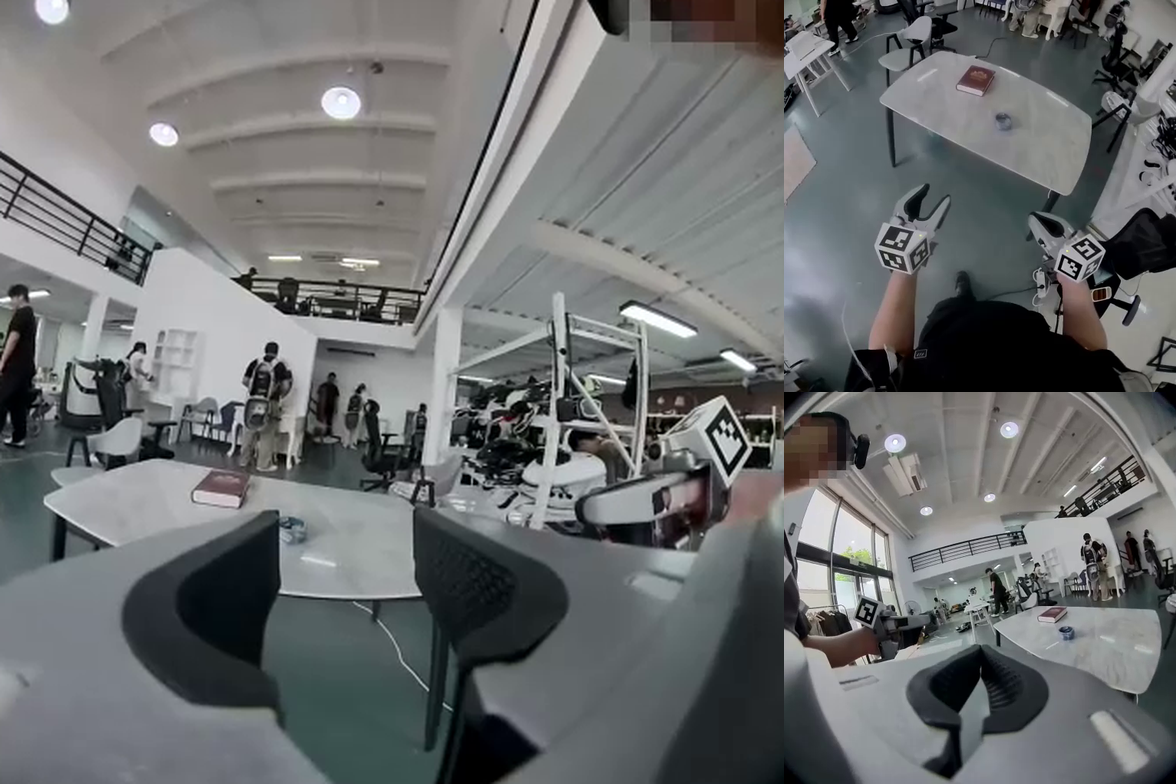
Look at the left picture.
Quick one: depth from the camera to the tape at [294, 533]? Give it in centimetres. 62 centimetres
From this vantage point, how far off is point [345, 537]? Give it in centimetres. 72 centimetres
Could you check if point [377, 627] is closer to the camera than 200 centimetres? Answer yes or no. Yes
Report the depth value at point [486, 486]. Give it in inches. 62 inches
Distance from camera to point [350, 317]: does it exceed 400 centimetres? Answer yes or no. Yes
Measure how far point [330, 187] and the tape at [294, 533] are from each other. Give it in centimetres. 752 centimetres
